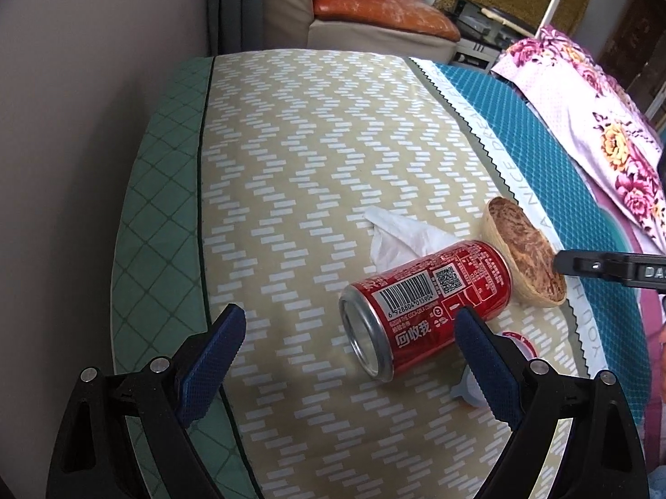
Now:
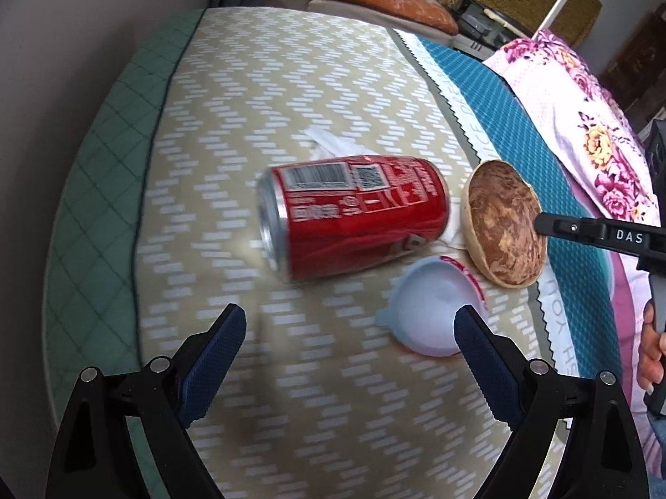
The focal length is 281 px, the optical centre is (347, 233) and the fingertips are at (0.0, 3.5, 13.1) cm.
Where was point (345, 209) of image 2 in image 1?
[435, 321]
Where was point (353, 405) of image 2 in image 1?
[433, 459]
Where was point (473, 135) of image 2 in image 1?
[508, 174]
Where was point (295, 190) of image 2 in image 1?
[394, 318]
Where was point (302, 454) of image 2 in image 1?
out of view
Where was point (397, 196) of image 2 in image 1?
[474, 295]
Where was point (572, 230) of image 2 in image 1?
[595, 269]
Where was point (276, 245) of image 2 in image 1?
[371, 356]
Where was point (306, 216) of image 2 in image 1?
[407, 340]
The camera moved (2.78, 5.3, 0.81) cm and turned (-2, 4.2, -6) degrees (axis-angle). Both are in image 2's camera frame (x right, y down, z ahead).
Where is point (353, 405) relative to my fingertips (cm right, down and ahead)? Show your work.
Match in image 1: (433, 459)
Lens distortion: too large to triangulate
Estimated depth ~ 13.2 cm
Right of the camera ~ 0.3 cm
Down from the camera ~ 9.3 cm
Offset = (right, down, depth) - fingertips = (0.3, 9.3, 13.2) - (0.0, 3.5, 13.1) = (0.3, 5.8, 0.1) cm
Is that point where the fingertips would close? no
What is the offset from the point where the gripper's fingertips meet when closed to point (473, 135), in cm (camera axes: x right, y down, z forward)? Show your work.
Match in image 1: (508, 174)
Lens distortion: too large to triangulate
Estimated depth ~ 28.4 cm
Right of the camera ~ 14.4 cm
Down from the camera ~ -11.3 cm
Offset = (right, down, depth) - fingertips = (14.4, -11.3, 28.4) - (0.0, 3.5, 13.1) = (14.4, -14.8, 15.3) cm
Is that point where the fingertips would close? no
